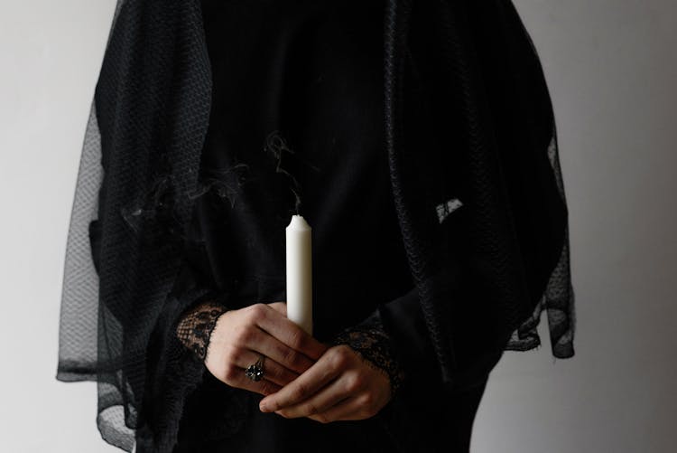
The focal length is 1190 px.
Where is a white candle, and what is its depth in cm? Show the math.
Position in the image: (300, 273)
Edges: (298, 215), (303, 329)
Apparent size = √((303 − 298)² + (329 − 215)²) = 114 px
Actual size ≈ 10.3 cm
Depth = focal length × actual size ÷ apparent size = 1190 × 10.3 ÷ 114 = 107.5 cm
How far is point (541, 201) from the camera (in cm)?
126.0
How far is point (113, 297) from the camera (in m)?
1.21
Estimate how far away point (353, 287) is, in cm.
124.5
